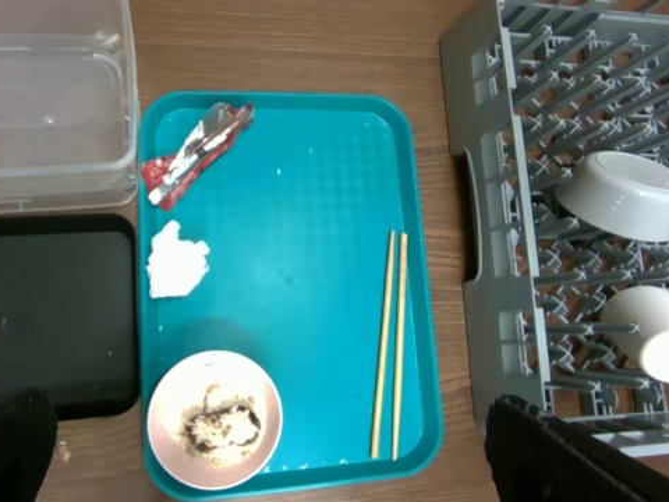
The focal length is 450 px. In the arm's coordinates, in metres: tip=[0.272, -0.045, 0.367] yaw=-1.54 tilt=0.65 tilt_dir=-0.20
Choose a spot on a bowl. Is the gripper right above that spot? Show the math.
Bowl: pixel (211, 368)
Where the gripper would land: (207, 351)
Offset right in the image ≈ 0.003 m
Offset up in the image ≈ -0.017 m
Image right, in the arm's axes = (cos(yaw), sin(yaw)) = (cos(-1.54), sin(-1.54)) = (0.031, -1.000)
Image up, in the arm's axes = (-sin(yaw), cos(yaw)) = (1.000, 0.031)
Move = offset right × image right + offset up × image up = 0.003 × (0.031, -1.000) + (-0.017) × (1.000, 0.031) = (-0.017, -0.004) m
Goal = tip + move = (0.272, -0.045) + (-0.017, -0.004) = (0.255, -0.049) m
Length of the move = √((-0.017)² + (-0.004)²) = 0.017 m
Lined up (within 0.02 m)? 0.017 < 0.02, so yes
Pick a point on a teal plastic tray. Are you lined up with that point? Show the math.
Teal plastic tray: pixel (297, 202)
Where the gripper would land: (207, 351)
Offset right in the image ≈ 0.093 m
Offset up in the image ≈ 0.158 m
Image right, in the arm's axes = (cos(yaw), sin(yaw)) = (cos(-1.54), sin(-1.54)) = (0.031, -1.000)
Image up, in the arm's axes = (-sin(yaw), cos(yaw)) = (1.000, 0.031)
Move = offset right × image right + offset up × image up = 0.093 × (0.031, -1.000) + 0.158 × (1.000, 0.031) = (0.161, -0.088) m
Goal = tip + move = (0.272, -0.045) + (0.161, -0.088) = (0.433, -0.133) m
Length of the move = √(0.161² + (-0.088)²) = 0.183 m
Lined up (within 0.02 m)? 0.183 ≥ 0.02, so no
